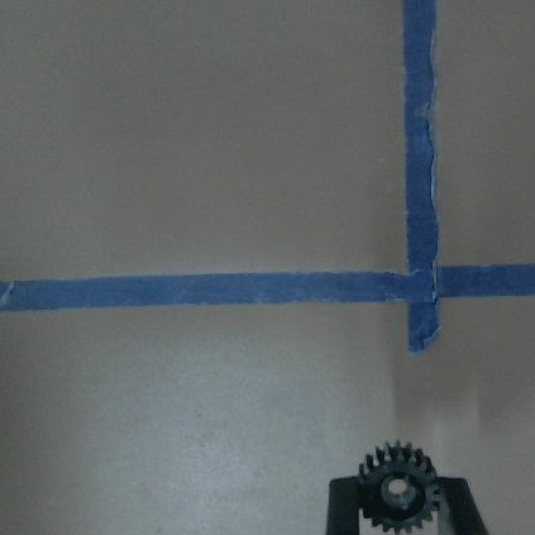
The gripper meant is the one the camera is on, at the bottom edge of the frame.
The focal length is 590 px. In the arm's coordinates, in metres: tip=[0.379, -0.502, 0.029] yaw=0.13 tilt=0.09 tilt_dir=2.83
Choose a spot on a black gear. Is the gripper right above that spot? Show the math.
Black gear: pixel (400, 493)
Going straight down, the gripper lands at: (397, 515)
Offset right in the image: about 0.000 m
Offset up in the image: about 0.008 m
Image right, in the arm's axes = (cos(yaw), sin(yaw)) = (cos(0.13), sin(0.13)) = (0.992, 0.130)
Image up, in the arm's axes = (-sin(yaw), cos(yaw)) = (-0.130, 0.992)
Move = offset right * image right + offset up * image up = 0.000 * (0.992, 0.130) + 0.008 * (-0.130, 0.992) = (-0.001, 0.008) m
Goal = tip + move = (0.379, -0.502) + (-0.001, 0.008) = (0.378, -0.494) m
Length of the move = sqrt((-0.001)^2 + 0.008^2) = 0.008 m
Lined up (within 0.02 m)? 0.008 < 0.02, so yes
